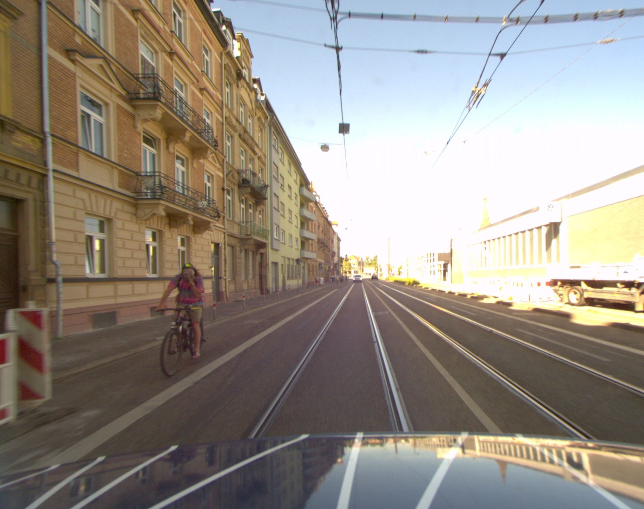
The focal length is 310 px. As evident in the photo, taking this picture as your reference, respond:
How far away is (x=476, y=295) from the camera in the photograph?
19.4 meters

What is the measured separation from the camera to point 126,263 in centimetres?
1128

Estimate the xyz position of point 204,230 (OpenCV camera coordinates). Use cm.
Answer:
(-526, -104, 1530)

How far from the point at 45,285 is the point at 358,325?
818 cm

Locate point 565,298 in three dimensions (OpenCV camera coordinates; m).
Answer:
(10.38, 1.85, 11.78)

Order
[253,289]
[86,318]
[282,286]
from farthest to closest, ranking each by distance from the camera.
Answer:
[282,286] > [253,289] > [86,318]

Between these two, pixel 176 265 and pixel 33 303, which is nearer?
pixel 33 303

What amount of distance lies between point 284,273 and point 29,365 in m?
29.2

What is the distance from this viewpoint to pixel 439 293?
77.8 ft

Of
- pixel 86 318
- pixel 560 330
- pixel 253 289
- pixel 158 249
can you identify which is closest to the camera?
pixel 560 330

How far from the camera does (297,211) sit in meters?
39.8

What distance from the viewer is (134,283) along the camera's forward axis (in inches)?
448

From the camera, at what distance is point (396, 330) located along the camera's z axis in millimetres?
8843

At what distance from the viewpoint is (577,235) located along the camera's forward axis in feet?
52.1

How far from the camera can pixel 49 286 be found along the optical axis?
8.52 meters

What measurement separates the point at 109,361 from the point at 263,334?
3543mm

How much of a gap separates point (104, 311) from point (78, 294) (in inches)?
40.5

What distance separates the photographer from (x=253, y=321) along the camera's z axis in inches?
466

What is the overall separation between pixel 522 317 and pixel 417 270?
178 ft

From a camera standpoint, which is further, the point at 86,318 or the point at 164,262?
the point at 164,262

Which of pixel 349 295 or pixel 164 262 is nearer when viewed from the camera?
pixel 164 262

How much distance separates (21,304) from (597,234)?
22.1 metres

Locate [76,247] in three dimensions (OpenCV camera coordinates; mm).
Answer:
(-6578, -138, 9452)
